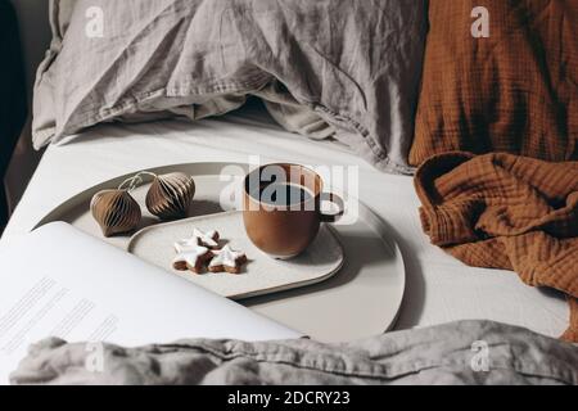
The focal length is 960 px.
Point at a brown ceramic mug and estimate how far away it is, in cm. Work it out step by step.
Location: (285, 208)
Edge pixels: (272, 256), (297, 165)
Apparent span = √((297 − 272)² + (256 − 165)²) = 94 px
True span ≈ 9.9 cm
Distance from the camera = focal length × true span ÷ apparent span = 960 × 9.9 ÷ 94 = 101.1 cm
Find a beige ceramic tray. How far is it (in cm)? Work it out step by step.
Location: (305, 305)
Edge pixels: (89, 189), (400, 302)
Apparent span = √((400 − 89)² + (302 − 189)²) = 331 px
True span ≈ 35.1 cm
Distance from the camera = focal length × true span ÷ apparent span = 960 × 35.1 ÷ 331 = 101.8 cm
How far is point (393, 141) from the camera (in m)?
1.266
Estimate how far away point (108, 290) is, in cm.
96.1
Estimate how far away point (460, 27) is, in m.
1.266
